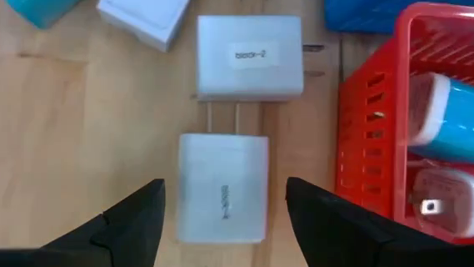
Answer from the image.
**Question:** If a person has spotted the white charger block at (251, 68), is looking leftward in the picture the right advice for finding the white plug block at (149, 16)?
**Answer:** yes

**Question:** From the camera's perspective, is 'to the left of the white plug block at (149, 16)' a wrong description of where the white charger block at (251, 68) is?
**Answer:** yes

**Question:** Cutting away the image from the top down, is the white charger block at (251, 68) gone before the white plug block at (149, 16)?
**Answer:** no

